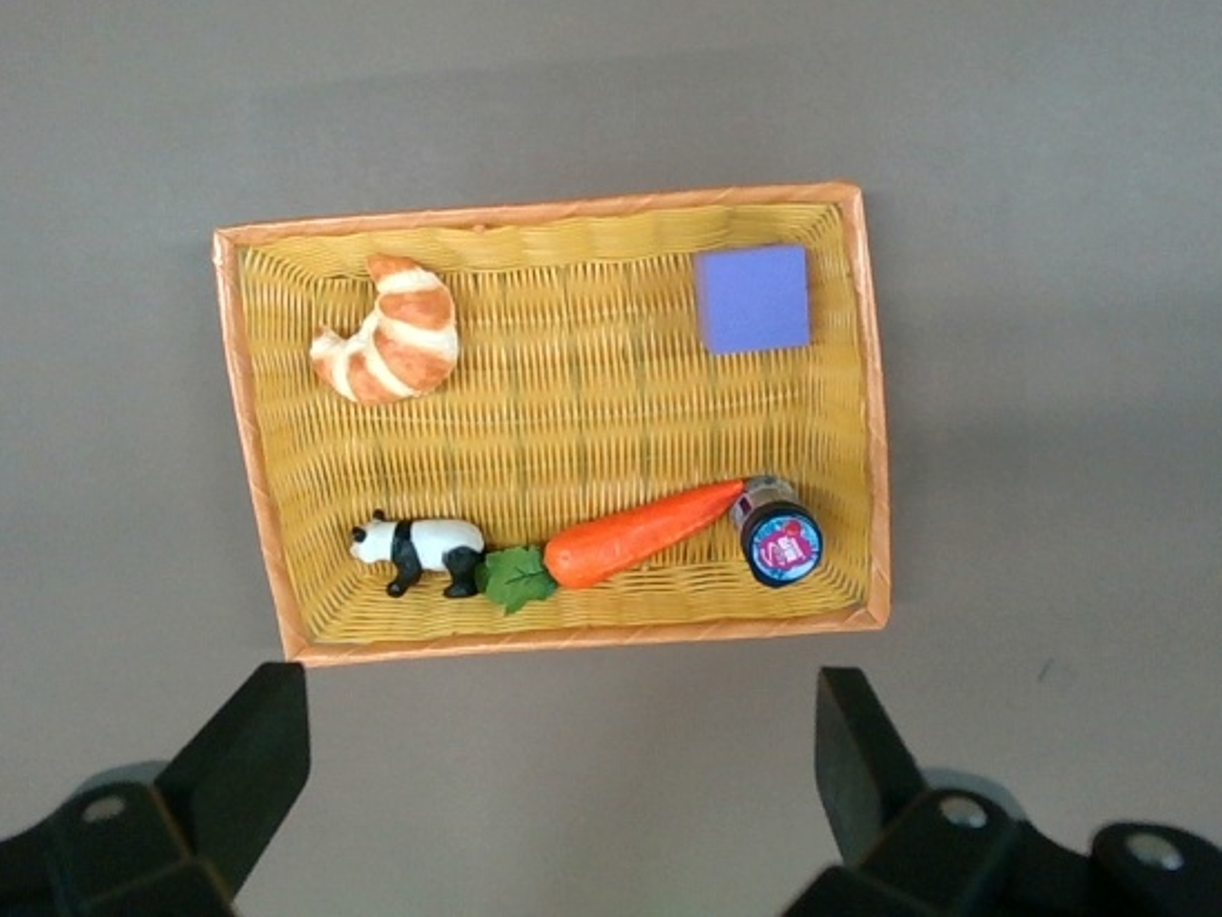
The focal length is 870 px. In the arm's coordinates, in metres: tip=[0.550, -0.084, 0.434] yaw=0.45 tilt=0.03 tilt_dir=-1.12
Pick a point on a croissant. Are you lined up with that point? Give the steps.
Croissant: pixel (402, 349)
Where the gripper would land: (601, 409)
Error right in the picture ≈ -0.123 m
Error up in the picture ≈ 0.047 m
Picture right, in the arm's axes = (cos(yaw), sin(yaw)) = (cos(0.45), sin(0.45)) = (0.900, 0.435)
Picture up, in the arm's axes = (-sin(yaw), cos(yaw)) = (-0.435, 0.900)
Move = error right * picture right + error up * picture up = -0.123 * (0.900, 0.435) + 0.047 * (-0.435, 0.900) = (-0.131, -0.011) m
Target = tip + move = (0.550, -0.084) + (-0.131, -0.011) = (0.419, -0.095) m
Distance to move = sqrt((-0.131)^2 + (-0.011)^2) = 0.131 m
Lined up (within 0.02 m)? 0.131 >= 0.02, so no
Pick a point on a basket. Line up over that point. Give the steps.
Basket: pixel (587, 404)
Where the gripper would land: (601, 409)
Error right in the picture ≈ -0.009 m
Error up in the picture ≈ 0.003 m
Picture right, in the arm's axes = (cos(yaw), sin(yaw)) = (cos(0.45), sin(0.45)) = (0.900, 0.435)
Picture up, in the arm's axes = (-sin(yaw), cos(yaw)) = (-0.435, 0.900)
Move = error right * picture right + error up * picture up = -0.009 * (0.900, 0.435) + 0.003 * (-0.435, 0.900) = (-0.009, -0.001) m
Target = tip + move = (0.550, -0.084) + (-0.009, -0.001) = (0.541, -0.085) m
Distance to move = sqrt((-0.009)^2 + (-0.001)^2) = 0.009 m
Already lined up (within 0.02 m)? 0.009 < 0.02, so yes
